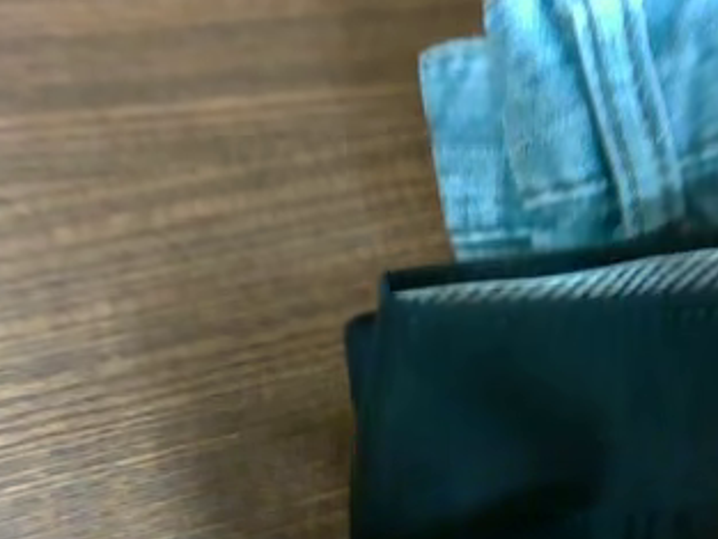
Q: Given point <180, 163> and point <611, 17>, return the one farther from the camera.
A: point <180, 163>
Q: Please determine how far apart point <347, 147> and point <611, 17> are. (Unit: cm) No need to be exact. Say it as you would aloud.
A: six centimetres
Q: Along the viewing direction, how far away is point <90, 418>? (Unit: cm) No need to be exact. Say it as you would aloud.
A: fourteen centimetres
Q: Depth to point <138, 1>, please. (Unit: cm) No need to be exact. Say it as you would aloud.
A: fifteen centimetres
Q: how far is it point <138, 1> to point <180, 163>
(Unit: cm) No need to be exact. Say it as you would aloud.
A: four centimetres
